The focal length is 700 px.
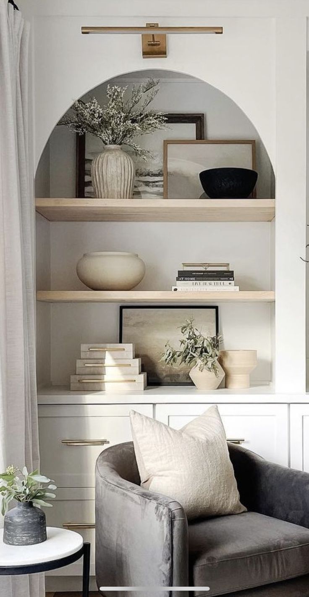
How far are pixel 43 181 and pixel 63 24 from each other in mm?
754

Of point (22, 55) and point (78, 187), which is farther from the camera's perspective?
point (78, 187)

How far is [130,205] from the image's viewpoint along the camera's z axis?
321cm

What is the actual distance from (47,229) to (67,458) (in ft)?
3.91

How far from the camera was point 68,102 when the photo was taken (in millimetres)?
3221

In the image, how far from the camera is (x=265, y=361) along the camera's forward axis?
3672 mm

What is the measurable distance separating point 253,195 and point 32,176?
1149mm

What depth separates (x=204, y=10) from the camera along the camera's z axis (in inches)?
126

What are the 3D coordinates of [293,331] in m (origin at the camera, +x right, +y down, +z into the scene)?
(0.64, 0.15, 3.21)

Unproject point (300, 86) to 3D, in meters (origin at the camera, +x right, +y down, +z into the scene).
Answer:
(0.67, -0.97, 3.21)

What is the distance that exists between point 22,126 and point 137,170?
931 millimetres

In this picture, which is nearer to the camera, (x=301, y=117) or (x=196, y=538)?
(x=196, y=538)

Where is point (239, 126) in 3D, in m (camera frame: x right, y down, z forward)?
(0.45, -0.91, 3.71)

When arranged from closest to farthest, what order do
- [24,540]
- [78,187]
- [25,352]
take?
1. [24,540]
2. [25,352]
3. [78,187]

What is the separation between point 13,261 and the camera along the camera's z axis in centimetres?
268

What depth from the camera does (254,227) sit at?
3693mm

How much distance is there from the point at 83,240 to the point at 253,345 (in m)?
1.05

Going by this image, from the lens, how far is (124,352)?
3.32 meters

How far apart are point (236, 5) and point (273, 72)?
1.14 ft

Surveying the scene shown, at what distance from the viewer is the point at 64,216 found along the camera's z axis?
3.48 meters

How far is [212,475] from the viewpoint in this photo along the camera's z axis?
252cm

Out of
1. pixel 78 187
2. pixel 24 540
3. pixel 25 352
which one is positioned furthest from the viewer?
pixel 78 187
